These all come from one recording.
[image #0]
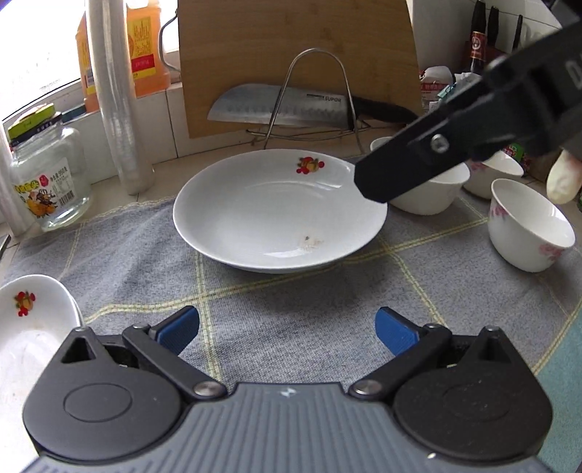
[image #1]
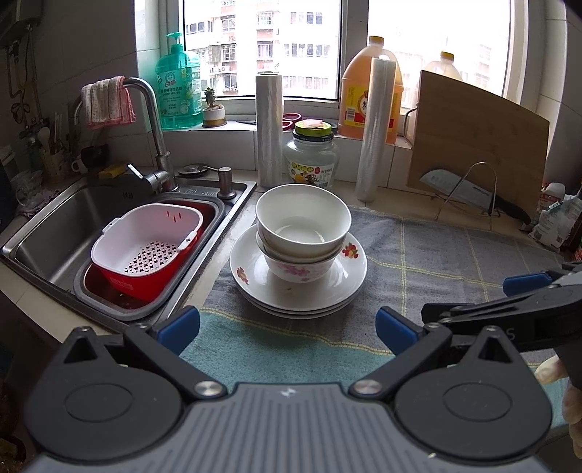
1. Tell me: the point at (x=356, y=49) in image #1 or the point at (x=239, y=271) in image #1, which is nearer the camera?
the point at (x=239, y=271) in image #1
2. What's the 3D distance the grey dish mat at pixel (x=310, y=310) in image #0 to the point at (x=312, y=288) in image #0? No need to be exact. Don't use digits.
eighteen millimetres
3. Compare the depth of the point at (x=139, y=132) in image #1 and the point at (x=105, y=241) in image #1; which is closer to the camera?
the point at (x=105, y=241) in image #1
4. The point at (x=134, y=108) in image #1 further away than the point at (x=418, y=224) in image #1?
yes
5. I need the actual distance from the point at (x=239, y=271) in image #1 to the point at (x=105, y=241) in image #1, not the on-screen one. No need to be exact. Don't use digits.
two hundred ninety-nine millimetres
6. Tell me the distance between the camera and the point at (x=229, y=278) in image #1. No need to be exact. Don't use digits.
three hundred sixty-seven millimetres
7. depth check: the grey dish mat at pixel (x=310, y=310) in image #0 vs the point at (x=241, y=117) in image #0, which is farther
the point at (x=241, y=117) in image #0
